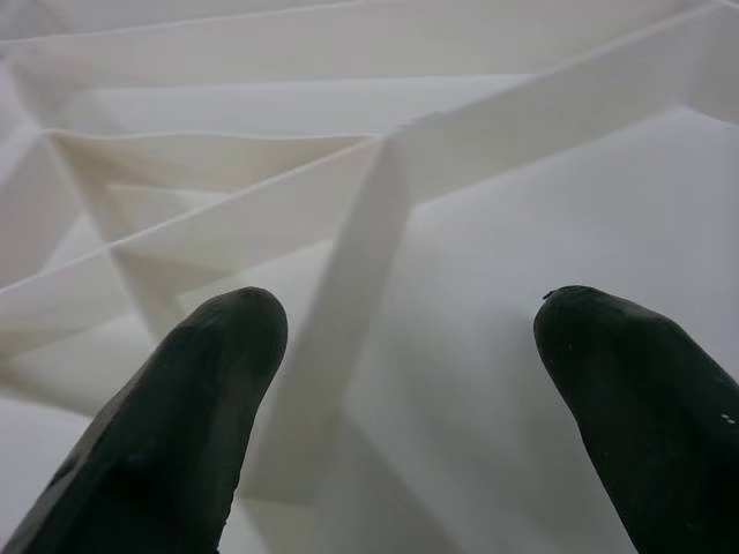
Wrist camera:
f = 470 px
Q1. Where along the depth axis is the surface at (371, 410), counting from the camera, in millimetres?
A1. 125 millimetres

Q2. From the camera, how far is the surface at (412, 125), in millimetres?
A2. 152 millimetres

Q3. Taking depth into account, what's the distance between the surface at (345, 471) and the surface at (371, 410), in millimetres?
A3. 17 millimetres

